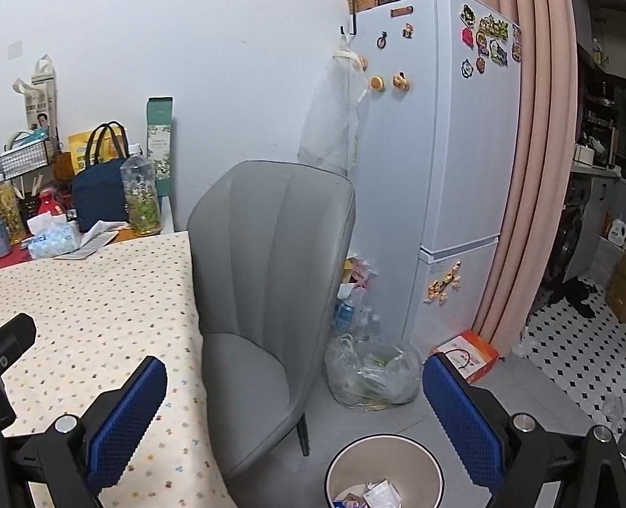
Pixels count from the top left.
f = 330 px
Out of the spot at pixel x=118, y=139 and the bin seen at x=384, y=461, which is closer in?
The bin seen at x=384, y=461.
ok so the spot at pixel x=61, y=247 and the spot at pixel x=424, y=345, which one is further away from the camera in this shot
The spot at pixel x=424, y=345.
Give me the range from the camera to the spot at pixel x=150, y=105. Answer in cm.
91.3 centimeters.
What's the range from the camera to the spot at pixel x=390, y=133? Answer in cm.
105.9 centimeters.
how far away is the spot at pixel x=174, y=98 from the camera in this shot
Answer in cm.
100.1 centimeters.
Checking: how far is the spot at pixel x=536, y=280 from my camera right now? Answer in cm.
109.4 centimeters.
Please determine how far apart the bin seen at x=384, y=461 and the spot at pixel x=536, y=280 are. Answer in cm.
94.8 centimeters.
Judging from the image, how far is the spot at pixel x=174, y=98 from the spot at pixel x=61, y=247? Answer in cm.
67.4 centimeters.
